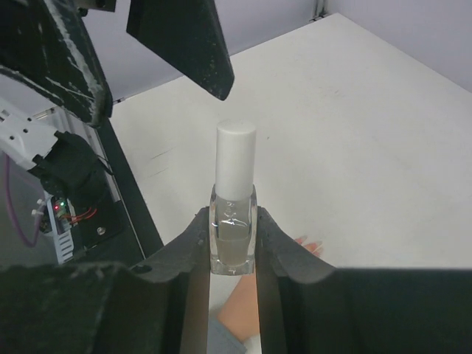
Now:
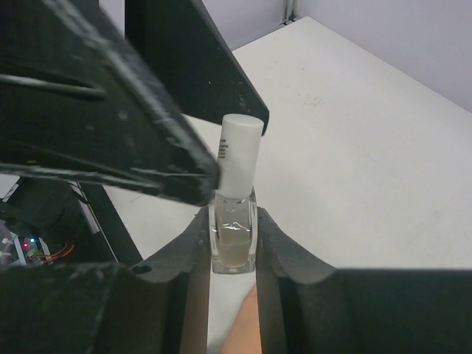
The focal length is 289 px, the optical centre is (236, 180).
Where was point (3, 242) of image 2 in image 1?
[37, 202]
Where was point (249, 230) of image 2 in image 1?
moved
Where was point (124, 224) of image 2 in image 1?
[142, 195]
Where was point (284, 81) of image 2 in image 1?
[307, 74]
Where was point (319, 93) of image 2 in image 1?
[341, 86]
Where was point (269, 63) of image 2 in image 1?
[294, 56]
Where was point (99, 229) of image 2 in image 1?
[120, 198]
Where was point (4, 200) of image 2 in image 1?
[44, 157]
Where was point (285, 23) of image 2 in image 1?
[314, 19]
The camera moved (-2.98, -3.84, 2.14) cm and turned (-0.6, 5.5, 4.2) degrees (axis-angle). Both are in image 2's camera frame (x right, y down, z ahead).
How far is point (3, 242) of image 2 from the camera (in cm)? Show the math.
In image 1: (37, 202)
Lens distortion: small
Without the rotation = (37, 202) rotated by (0.6, -5.5, -4.2) degrees = (-4, 217)
Disparity in y = 217 - 242 = -25 px
Pixels from centre = 217 - 180 = 37 px
Depth = (focal length * move down - pixels from centre * move ahead) / disparity = (289 * (-3.84) - 37 * 2.14) / (-25) = (-1109.76 - 79.18) / (-25) = -1188.94 / (-25) = 47.6 cm
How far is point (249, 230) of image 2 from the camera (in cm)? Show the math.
In image 1: it moved, so can't triangulate
Depth ~ 11.8 cm
